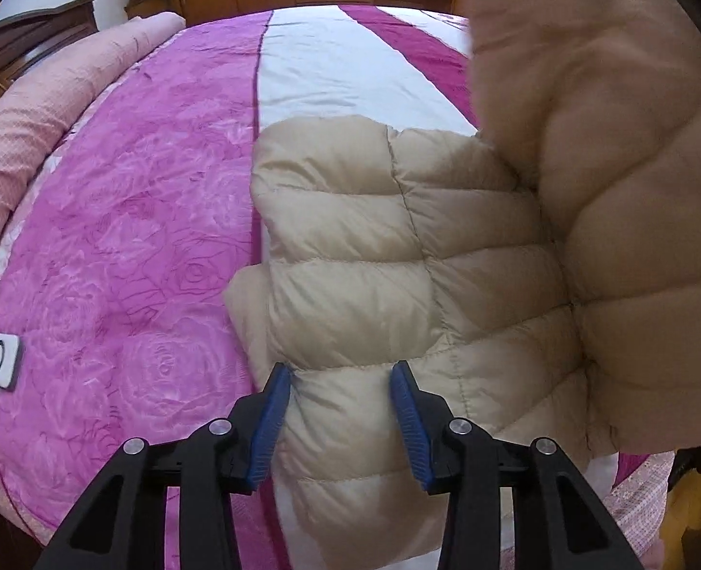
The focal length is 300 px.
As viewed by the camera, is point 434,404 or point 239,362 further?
point 239,362

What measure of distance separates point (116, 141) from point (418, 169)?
462 millimetres

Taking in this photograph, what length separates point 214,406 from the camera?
0.16 meters

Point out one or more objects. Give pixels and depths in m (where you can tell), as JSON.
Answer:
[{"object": "white charger", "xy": [2, 361]}, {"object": "jacket", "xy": [390, 272], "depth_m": 0.145}, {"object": "bed", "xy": [125, 253], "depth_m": 0.220}]

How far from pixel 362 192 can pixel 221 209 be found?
149 millimetres

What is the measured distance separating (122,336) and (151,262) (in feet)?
0.23

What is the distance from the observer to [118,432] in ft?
0.46

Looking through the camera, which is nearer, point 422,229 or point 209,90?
point 422,229

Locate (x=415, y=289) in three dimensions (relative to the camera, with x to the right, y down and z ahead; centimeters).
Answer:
(3.2, 0.2, 14.4)

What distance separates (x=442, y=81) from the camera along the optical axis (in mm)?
406

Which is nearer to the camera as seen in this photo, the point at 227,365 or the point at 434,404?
the point at 434,404

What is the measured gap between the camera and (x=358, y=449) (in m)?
0.11

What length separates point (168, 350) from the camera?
6.87 inches

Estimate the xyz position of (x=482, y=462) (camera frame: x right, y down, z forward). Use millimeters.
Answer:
(34, 44, 60)

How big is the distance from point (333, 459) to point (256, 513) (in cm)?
7.3

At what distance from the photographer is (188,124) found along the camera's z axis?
32.3 centimetres

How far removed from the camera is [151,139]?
31.0 cm

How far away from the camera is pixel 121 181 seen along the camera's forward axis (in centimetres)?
27.1
